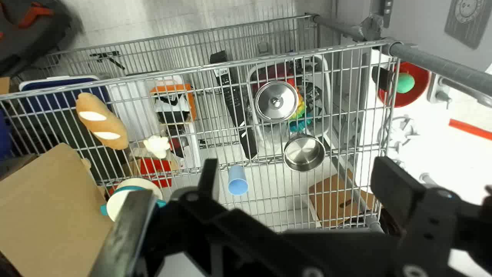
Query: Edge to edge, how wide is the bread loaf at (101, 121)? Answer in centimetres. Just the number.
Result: 6.0
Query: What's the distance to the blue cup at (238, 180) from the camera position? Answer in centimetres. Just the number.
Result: 65.3
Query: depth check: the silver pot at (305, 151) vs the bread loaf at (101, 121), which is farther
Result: silver pot
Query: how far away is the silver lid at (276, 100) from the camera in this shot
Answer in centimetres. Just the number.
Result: 61.5
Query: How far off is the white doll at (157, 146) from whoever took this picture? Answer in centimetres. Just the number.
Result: 62.0
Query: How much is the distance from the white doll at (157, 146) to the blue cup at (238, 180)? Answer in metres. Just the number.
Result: 0.196
